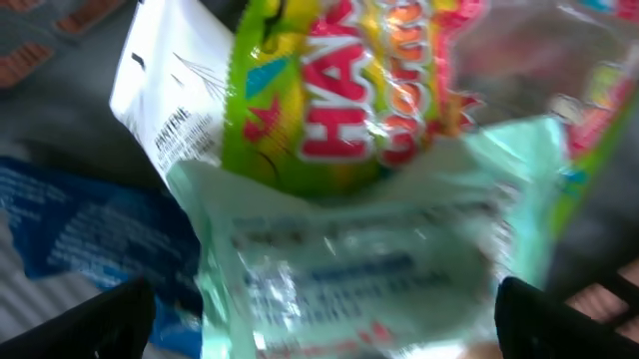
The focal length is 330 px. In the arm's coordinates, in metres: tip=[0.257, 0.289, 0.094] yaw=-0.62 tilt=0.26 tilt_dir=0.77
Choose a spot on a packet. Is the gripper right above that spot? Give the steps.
Packet: pixel (96, 228)
Going straight down, the gripper lands at: (315, 275)
Gap right in the picture ≈ -0.086 m
Gap up in the picture ≈ 0.006 m
Picture right, in the arm's axes = (cos(yaw), sin(yaw)) = (cos(-0.62), sin(-0.62)) = (0.814, -0.581)
Picture up, in the arm's axes = (-sin(yaw), cos(yaw)) = (0.581, 0.814)
Move = gap right × picture right + gap up × picture up = -0.086 × (0.814, -0.581) + 0.006 × (0.581, 0.814) = (-0.067, 0.055) m
New position = tip + move = (0.257, 0.289) + (-0.067, 0.055) = (0.190, 0.344) m
Length of the move = √((-0.067)² + 0.055²) = 0.087 m
Lined up (within 0.02 m)? 0.087 ≥ 0.02, so no
